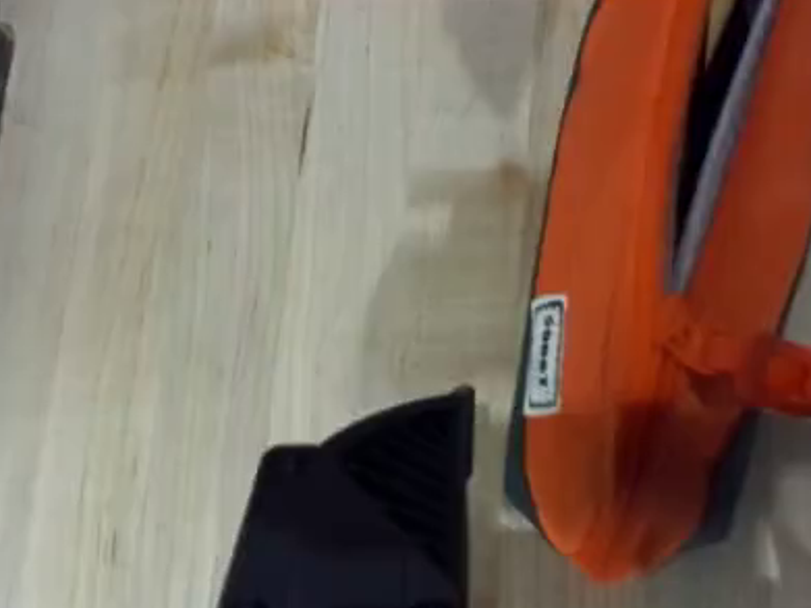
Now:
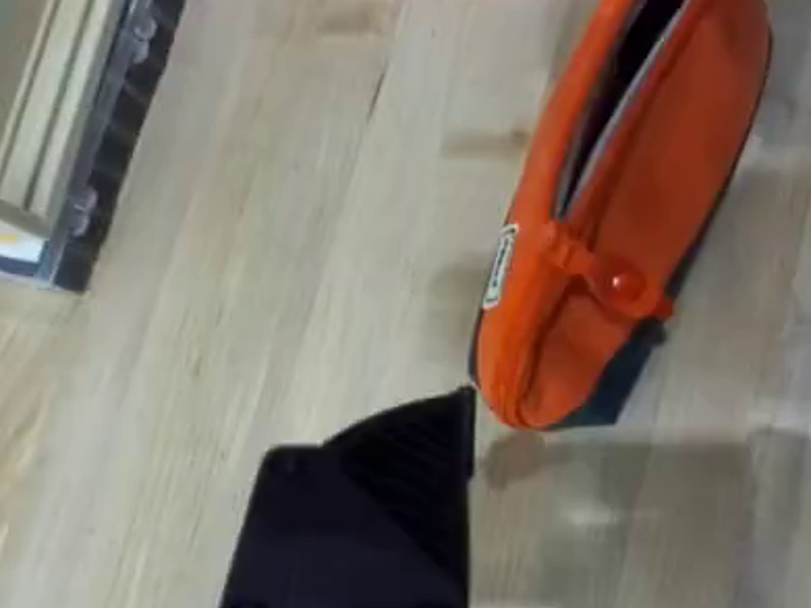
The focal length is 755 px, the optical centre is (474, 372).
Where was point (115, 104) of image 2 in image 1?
out of view
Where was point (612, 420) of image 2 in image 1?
[723, 534]
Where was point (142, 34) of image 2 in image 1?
out of view
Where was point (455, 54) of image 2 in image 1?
[401, 73]
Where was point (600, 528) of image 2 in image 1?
out of view
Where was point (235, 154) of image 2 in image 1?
[119, 241]
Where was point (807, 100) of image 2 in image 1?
out of view
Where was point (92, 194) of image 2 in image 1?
out of view
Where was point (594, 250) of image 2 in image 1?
[719, 326]
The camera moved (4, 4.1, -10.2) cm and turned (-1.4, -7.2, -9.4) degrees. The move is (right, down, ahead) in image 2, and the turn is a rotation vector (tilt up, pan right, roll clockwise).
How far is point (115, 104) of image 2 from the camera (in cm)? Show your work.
Same point in image 1: out of view, so can't triangulate
Depth by eye ~ 42.1 cm
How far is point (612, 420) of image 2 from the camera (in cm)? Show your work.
Same point in image 1: (723, 534)
Lens distortion: small
With the camera's turn undone = (723, 534) rotated by (1.4, 7.2, 9.4) degrees = (801, 570)
Disparity in x = 801 - 612 = 189 px
Pixels from centre = 801 - 474 = 327 px
Depth = (focal length * move right - pixels from centre * move ahead) / disparity = (755 * 4 - 327 * (-10.2)) / 189 = (3020 - (-3335.4)) / 189 = 6355.4 / 189 = 33.6 cm
